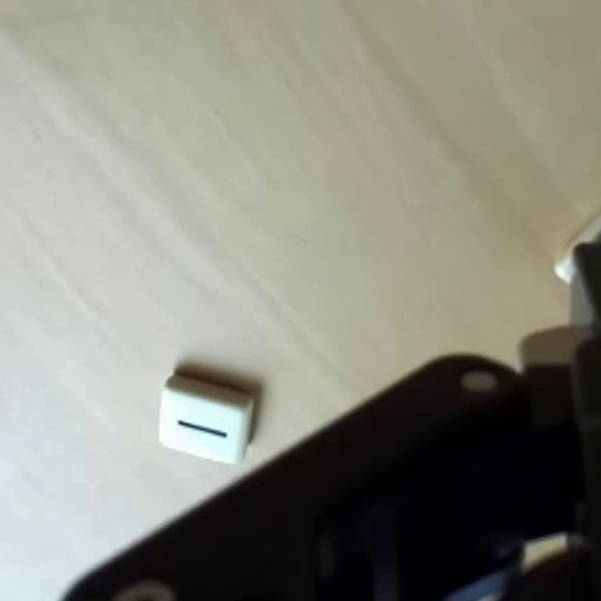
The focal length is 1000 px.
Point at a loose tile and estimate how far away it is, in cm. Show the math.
Position in the image: (204, 418)
Endpoints: (160, 406), (251, 433)
Span in the image = √((251 - 160)² + (433 - 406)²) = 95 px
Real span ≈ 1.9 cm
Distance from the camera = focal length × real span / span in the image = 1000 × 1.9 / 95 = 20.0 cm
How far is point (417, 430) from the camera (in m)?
0.11
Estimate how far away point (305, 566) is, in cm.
9.1
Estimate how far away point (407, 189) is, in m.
0.17
